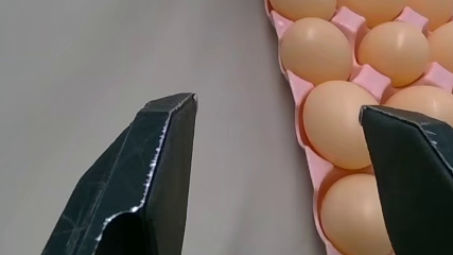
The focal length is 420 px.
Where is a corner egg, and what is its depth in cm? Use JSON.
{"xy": [344, 123], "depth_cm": 20.1}
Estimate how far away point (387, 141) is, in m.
0.089
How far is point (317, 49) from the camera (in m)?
0.230
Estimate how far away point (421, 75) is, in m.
0.240
